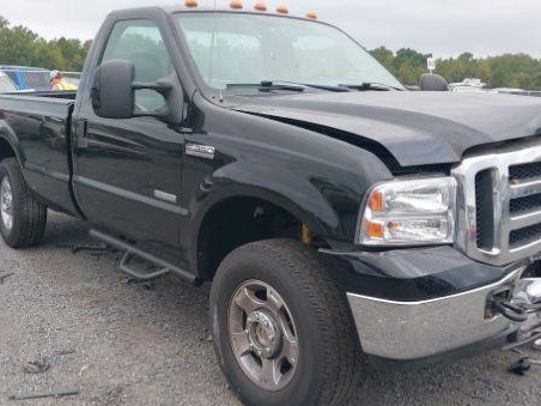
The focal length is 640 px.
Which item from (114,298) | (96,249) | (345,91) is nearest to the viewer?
(345,91)

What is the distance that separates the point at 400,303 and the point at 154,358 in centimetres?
176

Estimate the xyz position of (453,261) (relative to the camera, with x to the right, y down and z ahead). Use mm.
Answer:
(702, 226, 2528)

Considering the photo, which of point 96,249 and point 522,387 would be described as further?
point 96,249

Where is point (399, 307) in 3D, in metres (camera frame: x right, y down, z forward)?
(0.49, 0.39, 2.47)

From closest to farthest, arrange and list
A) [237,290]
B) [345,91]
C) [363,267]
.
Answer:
[363,267] < [237,290] < [345,91]

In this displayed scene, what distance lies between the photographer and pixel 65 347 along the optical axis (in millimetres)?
3791

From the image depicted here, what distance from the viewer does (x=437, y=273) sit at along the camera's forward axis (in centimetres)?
248

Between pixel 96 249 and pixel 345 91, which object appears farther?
pixel 96 249

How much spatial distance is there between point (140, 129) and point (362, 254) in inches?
69.1

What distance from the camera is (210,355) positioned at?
3.74 meters

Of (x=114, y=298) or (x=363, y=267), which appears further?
(x=114, y=298)

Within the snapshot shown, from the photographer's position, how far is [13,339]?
3.87m

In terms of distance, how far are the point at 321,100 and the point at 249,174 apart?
2.20ft

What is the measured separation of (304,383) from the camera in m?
2.80

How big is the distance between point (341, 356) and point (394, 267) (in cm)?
50

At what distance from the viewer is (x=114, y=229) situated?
4.27 meters

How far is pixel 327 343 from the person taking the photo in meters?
2.68

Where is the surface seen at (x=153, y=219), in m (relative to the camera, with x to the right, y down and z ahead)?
(-0.68, 0.10, 3.74)

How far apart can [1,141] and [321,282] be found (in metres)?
4.18

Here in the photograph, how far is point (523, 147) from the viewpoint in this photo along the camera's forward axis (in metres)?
2.86

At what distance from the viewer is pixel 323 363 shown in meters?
2.70

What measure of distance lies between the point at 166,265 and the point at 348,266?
1513 mm
